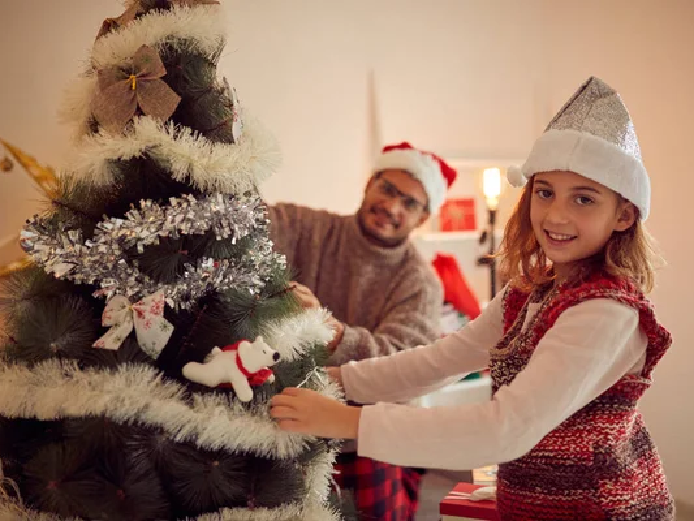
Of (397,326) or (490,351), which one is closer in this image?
(490,351)

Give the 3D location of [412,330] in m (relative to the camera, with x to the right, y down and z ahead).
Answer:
(0.22, 0.24, 2.35)

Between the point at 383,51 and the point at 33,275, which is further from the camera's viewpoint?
the point at 383,51

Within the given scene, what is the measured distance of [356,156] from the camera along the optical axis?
3.37 metres

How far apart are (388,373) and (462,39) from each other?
2.77 meters

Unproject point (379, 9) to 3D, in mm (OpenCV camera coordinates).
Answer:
(160, -1233, 3420)

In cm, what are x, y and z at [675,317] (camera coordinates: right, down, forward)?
(147, 25, 309)

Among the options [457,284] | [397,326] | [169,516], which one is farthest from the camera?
[457,284]

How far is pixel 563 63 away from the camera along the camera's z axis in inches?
153

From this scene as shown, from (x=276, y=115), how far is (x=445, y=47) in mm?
1203

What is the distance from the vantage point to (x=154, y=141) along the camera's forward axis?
1053mm

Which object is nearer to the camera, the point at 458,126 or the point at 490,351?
the point at 490,351

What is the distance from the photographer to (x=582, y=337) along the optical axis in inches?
43.9

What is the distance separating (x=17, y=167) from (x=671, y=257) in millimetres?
2693

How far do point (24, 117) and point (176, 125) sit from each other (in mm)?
1307

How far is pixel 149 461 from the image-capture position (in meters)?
1.00

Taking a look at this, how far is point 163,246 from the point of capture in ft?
3.54

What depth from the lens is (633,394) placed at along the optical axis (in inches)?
48.2

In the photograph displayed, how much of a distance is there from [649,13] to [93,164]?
3.02 meters

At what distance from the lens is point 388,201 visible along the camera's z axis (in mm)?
2457

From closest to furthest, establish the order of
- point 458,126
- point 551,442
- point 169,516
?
point 169,516 < point 551,442 < point 458,126

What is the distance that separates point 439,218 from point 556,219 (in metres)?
2.53

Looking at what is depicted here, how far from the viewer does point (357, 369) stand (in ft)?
4.92
